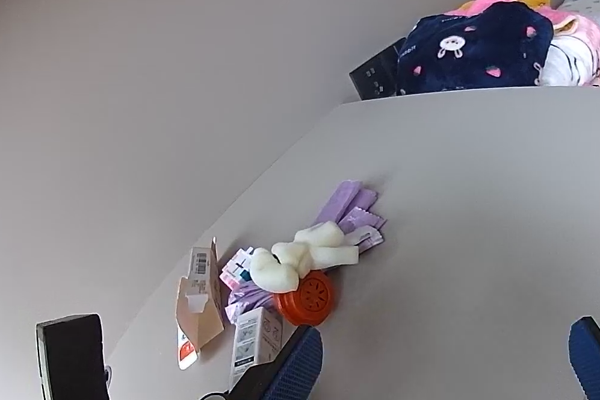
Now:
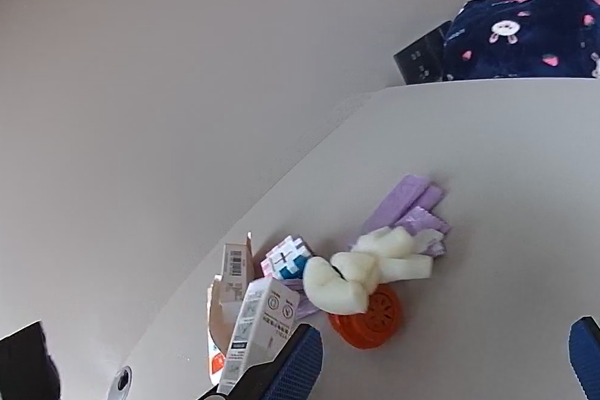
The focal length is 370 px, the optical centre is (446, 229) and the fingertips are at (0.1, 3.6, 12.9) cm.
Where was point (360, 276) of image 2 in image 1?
[292, 261]
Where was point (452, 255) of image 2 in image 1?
[384, 248]
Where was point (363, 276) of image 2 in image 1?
[295, 261]
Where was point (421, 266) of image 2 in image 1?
[348, 254]
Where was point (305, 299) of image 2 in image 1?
[257, 289]
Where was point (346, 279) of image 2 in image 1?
[281, 263]
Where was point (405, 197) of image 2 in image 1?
[342, 199]
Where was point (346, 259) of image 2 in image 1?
[282, 248]
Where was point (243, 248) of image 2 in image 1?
[208, 251]
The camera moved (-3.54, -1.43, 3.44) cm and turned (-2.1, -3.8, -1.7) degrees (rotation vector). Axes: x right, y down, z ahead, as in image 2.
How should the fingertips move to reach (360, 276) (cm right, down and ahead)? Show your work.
In image 1: (292, 261)
Lens distortion: too large to triangulate
Depth by eye: about 18.0 cm
Right of the camera: about -4.3 cm
Down from the camera: about 2.4 cm
From the fingertips = (right, down, depth) - fingertips = (-4.3, 2.4, 18.0) - (0.1, 3.6, 12.9) = (-4.4, -1.2, 5.1) cm
Would closing now pinch that exact spot? no
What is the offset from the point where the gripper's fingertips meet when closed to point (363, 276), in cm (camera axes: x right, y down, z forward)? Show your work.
In image 1: (295, 261)
Lens distortion: too large to triangulate
Depth by eye: about 18.2 cm
Right of the camera = (x - centre x) * depth / focal length = (363 - 446) * 18.2 / 370 = -4.1 cm
Down from the camera = (y - centre y) * depth / focal length = (276 - 229) * 18.2 / 370 = 2.3 cm
From the fingertips = (right, down, depth) - fingertips = (-4.1, 2.3, 18.2) - (0.1, 3.6, 12.9) = (-4.2, -1.3, 5.3) cm
Would closing now pinch that exact spot? no
